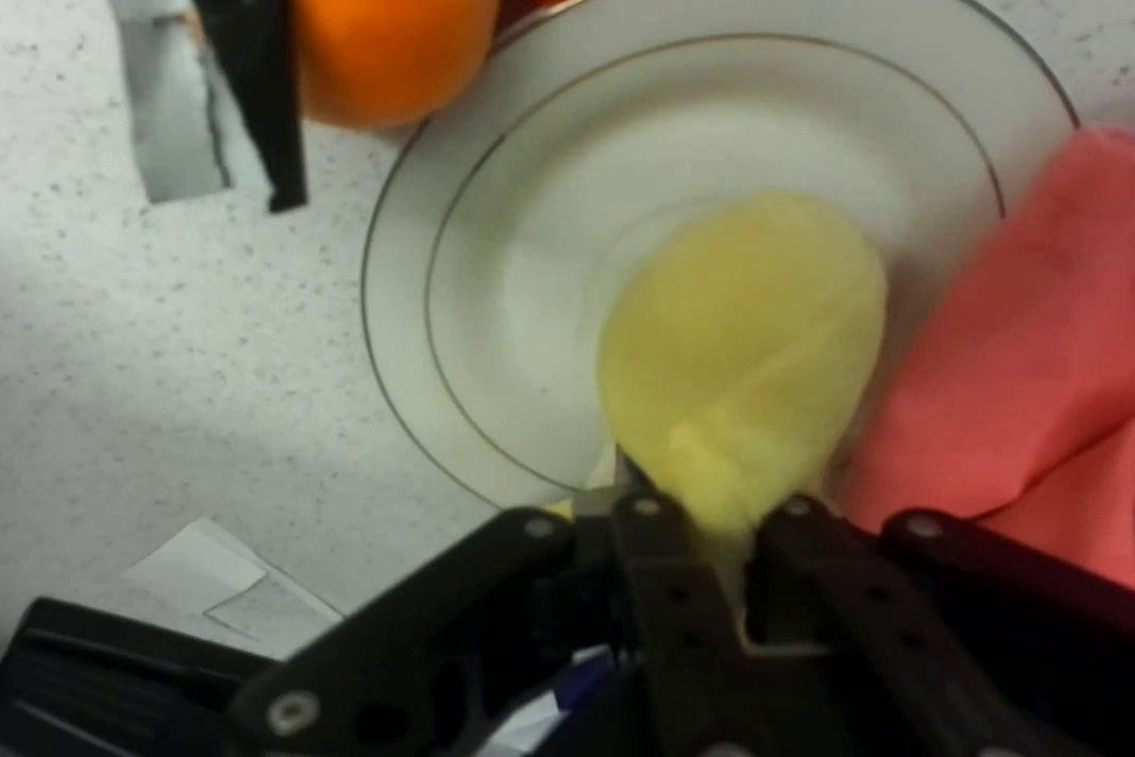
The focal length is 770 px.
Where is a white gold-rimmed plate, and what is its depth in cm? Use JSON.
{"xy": [523, 315], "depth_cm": 18.8}
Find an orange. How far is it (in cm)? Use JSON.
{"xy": [392, 54], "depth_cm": 10.7}
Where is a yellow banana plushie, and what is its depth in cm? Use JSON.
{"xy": [744, 336], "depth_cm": 13.1}
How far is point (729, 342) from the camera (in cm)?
13.2
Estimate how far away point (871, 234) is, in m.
0.17
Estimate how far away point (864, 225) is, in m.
0.17
